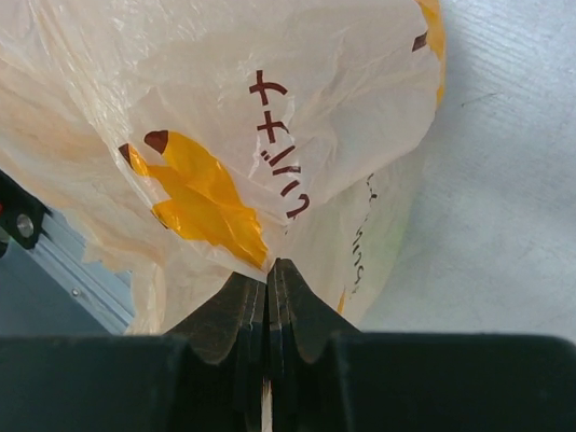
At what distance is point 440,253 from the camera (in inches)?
12.06

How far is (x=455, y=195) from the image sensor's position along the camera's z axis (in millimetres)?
294

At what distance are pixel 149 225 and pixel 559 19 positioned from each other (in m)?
0.27

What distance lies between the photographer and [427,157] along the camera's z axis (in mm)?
296

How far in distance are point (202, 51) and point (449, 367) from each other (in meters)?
0.11

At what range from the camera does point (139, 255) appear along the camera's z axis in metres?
0.26

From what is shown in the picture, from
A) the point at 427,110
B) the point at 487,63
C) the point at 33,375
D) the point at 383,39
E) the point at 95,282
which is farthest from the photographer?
the point at 95,282

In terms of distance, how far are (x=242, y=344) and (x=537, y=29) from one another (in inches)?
10.73

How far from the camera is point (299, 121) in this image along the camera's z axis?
13.2 centimetres

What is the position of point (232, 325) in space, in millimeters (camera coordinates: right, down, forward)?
(-11, 22, 84)

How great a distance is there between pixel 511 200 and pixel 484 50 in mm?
97

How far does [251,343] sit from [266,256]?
0.04m

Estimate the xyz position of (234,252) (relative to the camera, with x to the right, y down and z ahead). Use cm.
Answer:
(-1.5, 1.0, 11.9)

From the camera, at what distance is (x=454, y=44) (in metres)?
0.27

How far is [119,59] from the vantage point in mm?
118

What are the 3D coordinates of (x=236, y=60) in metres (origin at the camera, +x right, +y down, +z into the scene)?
(-0.015, -0.045, 0.122)

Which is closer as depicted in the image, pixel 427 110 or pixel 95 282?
pixel 427 110

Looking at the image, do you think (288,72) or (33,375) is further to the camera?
(288,72)

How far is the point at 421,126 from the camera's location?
20.5 cm

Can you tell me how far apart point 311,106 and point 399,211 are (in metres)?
0.18

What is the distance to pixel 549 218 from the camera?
273 millimetres

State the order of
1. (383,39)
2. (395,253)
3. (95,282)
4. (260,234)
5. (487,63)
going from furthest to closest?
1. (95,282)
2. (395,253)
3. (487,63)
4. (383,39)
5. (260,234)

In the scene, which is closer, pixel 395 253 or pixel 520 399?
pixel 520 399
